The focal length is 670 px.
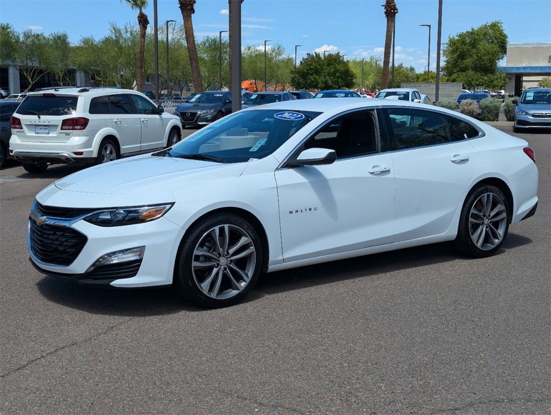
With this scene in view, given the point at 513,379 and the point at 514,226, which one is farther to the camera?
the point at 514,226

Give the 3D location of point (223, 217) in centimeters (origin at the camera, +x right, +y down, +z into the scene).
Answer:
(-40, 8, 506)

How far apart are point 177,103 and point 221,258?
3182 centimetres

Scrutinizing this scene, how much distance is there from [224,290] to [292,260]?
2.10 ft

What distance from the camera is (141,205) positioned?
4812mm

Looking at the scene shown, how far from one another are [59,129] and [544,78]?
75.3 meters

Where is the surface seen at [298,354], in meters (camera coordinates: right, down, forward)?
(0.14, 0.94, 4.28)

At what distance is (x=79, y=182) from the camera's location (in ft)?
17.4

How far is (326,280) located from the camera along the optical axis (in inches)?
234

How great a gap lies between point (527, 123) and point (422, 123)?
2076 centimetres

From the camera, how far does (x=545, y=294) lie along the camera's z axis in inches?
219

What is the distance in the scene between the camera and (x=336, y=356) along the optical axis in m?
4.24

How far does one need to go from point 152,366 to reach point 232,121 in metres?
3.03

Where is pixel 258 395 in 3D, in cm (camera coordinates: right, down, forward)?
(-9, 104, 371)

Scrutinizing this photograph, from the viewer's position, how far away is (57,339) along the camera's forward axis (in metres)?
4.53

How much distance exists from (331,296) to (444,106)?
28.2 m

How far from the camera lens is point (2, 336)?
4.59 metres

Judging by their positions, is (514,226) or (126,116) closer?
(514,226)

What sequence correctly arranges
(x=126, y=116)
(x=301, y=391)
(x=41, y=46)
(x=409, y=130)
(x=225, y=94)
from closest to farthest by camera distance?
(x=301, y=391) < (x=409, y=130) < (x=126, y=116) < (x=225, y=94) < (x=41, y=46)

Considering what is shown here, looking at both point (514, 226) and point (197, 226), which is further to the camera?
point (514, 226)

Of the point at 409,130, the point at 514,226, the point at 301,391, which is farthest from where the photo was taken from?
the point at 514,226

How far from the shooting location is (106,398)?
12.1 ft

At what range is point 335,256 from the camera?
5.72m
